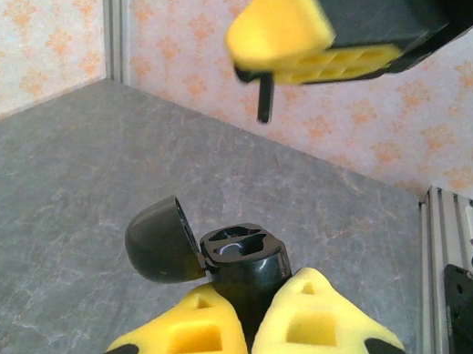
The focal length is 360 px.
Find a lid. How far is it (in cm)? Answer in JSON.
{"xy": [157, 240], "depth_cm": 8.5}
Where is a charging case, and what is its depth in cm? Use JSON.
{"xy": [239, 247], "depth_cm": 9.8}
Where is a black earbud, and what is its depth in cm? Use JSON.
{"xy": [264, 97], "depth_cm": 14.8}
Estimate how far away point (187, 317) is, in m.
0.073
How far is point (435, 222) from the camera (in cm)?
59.9
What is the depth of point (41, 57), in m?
0.654
